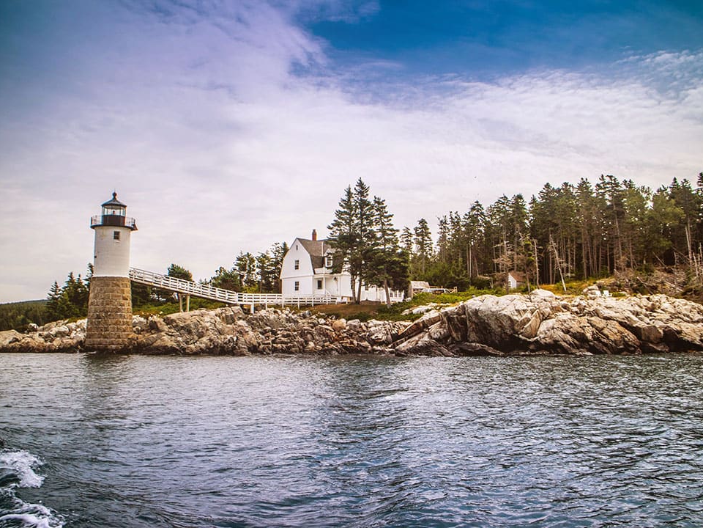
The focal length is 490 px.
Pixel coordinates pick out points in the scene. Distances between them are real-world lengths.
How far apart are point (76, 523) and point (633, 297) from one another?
48.8 meters

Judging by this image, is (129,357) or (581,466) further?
(129,357)

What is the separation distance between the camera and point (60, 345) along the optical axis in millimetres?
44338

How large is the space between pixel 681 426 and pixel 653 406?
9.48ft

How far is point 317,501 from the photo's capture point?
27.1ft

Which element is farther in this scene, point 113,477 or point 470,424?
point 470,424

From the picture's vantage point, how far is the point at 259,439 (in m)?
12.4

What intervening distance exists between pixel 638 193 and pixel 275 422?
79.5 metres

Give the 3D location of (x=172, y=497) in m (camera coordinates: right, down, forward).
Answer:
(-3.08, 4.01, 8.33)

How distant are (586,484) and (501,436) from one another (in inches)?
138

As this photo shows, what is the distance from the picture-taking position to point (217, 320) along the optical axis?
149 feet

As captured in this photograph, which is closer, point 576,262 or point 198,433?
point 198,433

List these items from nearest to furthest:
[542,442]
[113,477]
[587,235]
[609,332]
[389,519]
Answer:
1. [389,519]
2. [113,477]
3. [542,442]
4. [609,332]
5. [587,235]

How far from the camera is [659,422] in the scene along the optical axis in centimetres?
1396

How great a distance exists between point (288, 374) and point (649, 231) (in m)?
64.1

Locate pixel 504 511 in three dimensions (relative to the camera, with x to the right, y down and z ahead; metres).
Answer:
(2.45, 3.95, 7.80)

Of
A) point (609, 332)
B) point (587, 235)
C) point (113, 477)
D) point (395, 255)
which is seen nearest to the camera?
point (113, 477)

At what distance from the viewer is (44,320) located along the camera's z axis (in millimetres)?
67601

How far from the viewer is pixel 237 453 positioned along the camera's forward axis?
11190 mm

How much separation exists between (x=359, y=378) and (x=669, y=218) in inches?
2517

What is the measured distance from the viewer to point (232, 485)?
8999 millimetres

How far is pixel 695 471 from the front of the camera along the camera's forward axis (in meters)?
9.83

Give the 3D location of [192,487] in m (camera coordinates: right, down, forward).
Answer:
(-2.92, 4.09, 8.89)
